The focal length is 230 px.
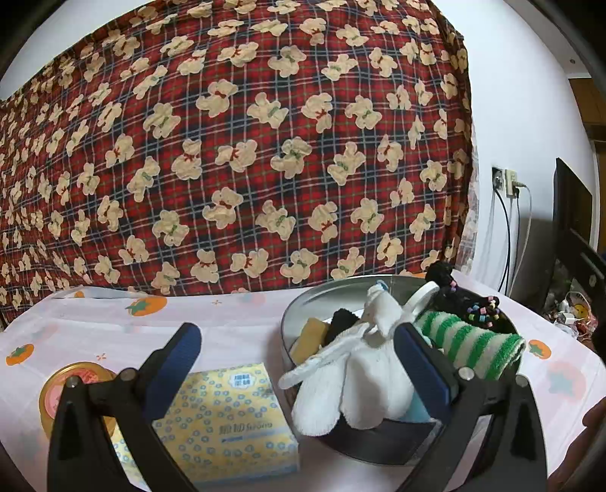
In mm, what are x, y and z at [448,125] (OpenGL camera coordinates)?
(368, 324, -401)

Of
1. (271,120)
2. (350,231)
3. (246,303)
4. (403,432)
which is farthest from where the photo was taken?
(350,231)

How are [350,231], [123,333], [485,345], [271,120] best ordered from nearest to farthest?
[485,345] < [123,333] < [271,120] < [350,231]

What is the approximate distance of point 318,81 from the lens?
1.115ft

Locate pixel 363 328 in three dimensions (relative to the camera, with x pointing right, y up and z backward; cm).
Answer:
(4.8, -5.0, -15.9)

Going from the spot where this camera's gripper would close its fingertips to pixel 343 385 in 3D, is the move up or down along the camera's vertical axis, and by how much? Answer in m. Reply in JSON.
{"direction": "down", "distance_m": 0.040}

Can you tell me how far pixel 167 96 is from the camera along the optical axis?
29.8cm

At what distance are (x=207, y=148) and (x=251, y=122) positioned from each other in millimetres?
89

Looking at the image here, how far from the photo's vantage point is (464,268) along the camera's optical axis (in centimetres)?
48.4

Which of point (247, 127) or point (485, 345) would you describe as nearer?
point (485, 345)

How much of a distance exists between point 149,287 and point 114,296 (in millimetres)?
112

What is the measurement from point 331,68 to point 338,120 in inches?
4.77

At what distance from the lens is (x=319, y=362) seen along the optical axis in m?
0.127

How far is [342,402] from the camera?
11.3 centimetres

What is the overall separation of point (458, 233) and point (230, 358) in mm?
564

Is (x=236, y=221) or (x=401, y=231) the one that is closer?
(x=236, y=221)

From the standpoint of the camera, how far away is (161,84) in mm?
288

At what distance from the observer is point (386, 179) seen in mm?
429

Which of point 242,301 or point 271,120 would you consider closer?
point 271,120

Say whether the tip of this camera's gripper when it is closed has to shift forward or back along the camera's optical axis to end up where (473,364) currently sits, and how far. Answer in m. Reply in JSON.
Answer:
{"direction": "forward", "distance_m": 0.024}

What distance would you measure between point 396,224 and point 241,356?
1.324ft

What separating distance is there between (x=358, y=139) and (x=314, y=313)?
32.3 cm

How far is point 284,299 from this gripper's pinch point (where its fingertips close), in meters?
0.300

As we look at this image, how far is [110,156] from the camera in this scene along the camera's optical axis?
311 millimetres

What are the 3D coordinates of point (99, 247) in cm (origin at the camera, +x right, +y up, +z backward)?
(-42.3, 2.4, -36.2)

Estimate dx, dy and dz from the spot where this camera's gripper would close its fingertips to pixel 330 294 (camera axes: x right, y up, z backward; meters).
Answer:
(0.048, -0.016, -0.198)

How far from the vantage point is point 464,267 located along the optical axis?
48.4 centimetres
